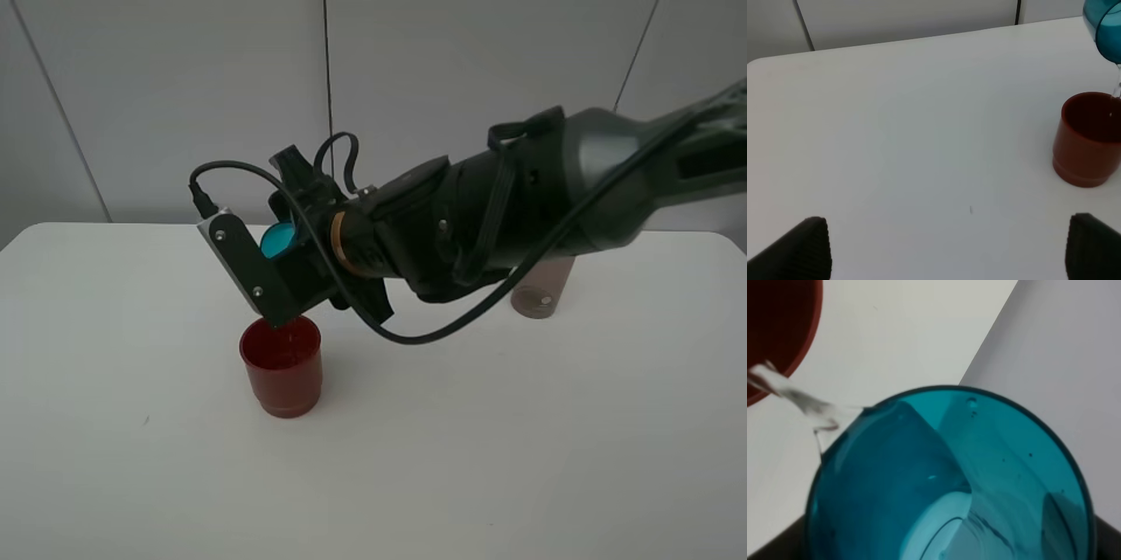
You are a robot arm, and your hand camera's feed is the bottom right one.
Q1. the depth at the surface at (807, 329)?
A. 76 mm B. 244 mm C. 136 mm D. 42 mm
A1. C. 136 mm

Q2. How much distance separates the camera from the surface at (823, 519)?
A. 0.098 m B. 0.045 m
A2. A. 0.098 m

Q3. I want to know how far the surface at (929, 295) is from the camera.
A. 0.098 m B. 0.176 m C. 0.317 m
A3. C. 0.317 m

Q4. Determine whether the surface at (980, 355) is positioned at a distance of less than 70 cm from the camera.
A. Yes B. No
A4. A. Yes

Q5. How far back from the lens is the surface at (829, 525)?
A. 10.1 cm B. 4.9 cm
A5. A. 10.1 cm

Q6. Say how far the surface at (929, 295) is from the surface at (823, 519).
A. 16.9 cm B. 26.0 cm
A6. B. 26.0 cm

